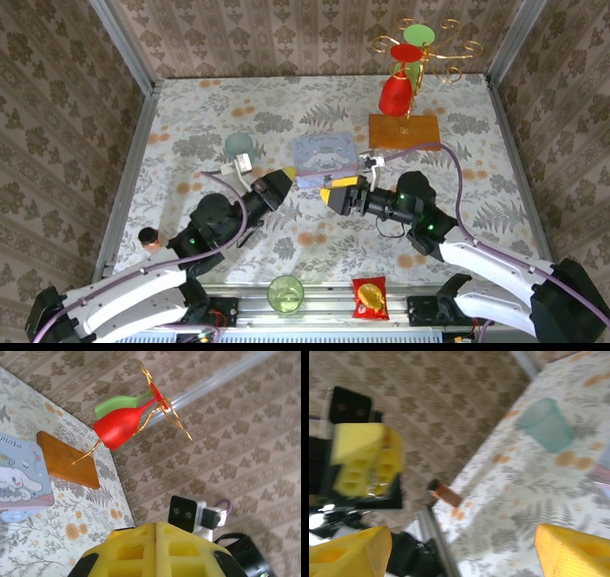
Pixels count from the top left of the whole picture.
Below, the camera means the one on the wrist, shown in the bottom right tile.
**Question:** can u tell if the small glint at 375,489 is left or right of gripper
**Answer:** left

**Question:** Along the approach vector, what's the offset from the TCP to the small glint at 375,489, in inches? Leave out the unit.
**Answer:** 2.5

